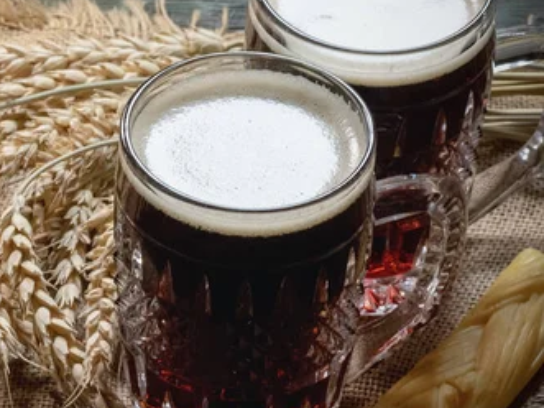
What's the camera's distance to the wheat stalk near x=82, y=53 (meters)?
The camera is separated from the wheat stalk near x=82, y=53 by 0.918 meters.
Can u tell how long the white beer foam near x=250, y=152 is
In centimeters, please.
Tip to tip, the white beer foam near x=250, y=152 measures about 8.1 centimeters.
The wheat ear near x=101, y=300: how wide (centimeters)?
Measured across, the wheat ear near x=101, y=300 comes to 1.2 centimeters.
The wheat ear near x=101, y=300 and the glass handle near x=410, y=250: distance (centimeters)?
In the real scene, the wheat ear near x=101, y=300 and the glass handle near x=410, y=250 are separated by 12.6 centimeters, point to point.
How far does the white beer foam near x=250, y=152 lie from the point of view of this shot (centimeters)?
The white beer foam near x=250, y=152 is at a depth of 73.7 centimeters.
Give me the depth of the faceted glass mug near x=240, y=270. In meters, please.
From the viewpoint of this photo, the faceted glass mug near x=240, y=270 is 0.719 meters away.
